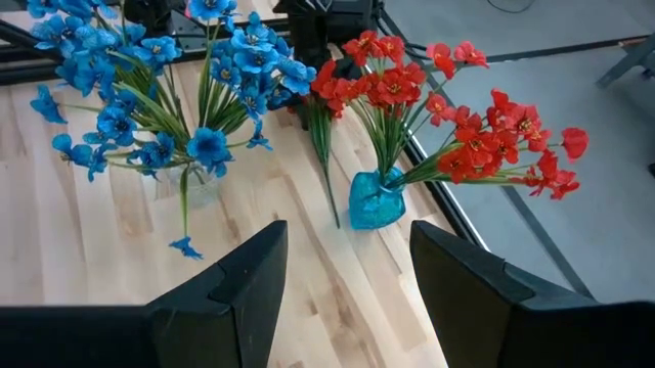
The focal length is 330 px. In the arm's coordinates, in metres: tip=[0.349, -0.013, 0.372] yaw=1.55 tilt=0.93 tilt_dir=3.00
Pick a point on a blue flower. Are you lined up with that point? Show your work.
Blue flower: pixel (44, 103)
Spot straight below the gripper: (287, 350)
Gap right in the picture ≈ -0.242 m
Gap up in the picture ≈ 0.172 m
Picture right, in the arm's axes = (cos(yaw), sin(yaw)) = (cos(1.55), sin(1.55)) = (0.021, 1.000)
Picture up, in the arm's axes = (-sin(yaw), cos(yaw)) = (-1.000, 0.021)
Move = gap right * picture right + gap up * picture up = -0.242 * (0.021, 1.000) + 0.172 * (-1.000, 0.021) = (-0.177, -0.238) m
Target = tip + move = (0.349, -0.013) + (-0.177, -0.238) = (0.172, -0.251) m
Length of the move = sqrt((-0.177)^2 + (-0.238)^2) = 0.297 m
Lined up (within 0.02 m)? 0.297 >= 0.02, so no
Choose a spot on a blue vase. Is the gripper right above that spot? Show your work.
Blue vase: pixel (376, 203)
Spot straight below the gripper: (287, 350)
Gap right in the picture ≈ 0.107 m
Gap up in the picture ≈ 0.178 m
Picture right, in the arm's axes = (cos(yaw), sin(yaw)) = (cos(1.55), sin(1.55)) = (0.021, 1.000)
Picture up, in the arm's axes = (-sin(yaw), cos(yaw)) = (-1.000, 0.021)
Move = gap right * picture right + gap up * picture up = 0.107 * (0.021, 1.000) + 0.178 * (-1.000, 0.021) = (-0.176, 0.111) m
Target = tip + move = (0.349, -0.013) + (-0.176, 0.111) = (0.173, 0.098) m
Length of the move = sqrt((-0.176)^2 + 0.111^2) = 0.208 m
Lined up (within 0.02 m)? 0.208 >= 0.02, so no
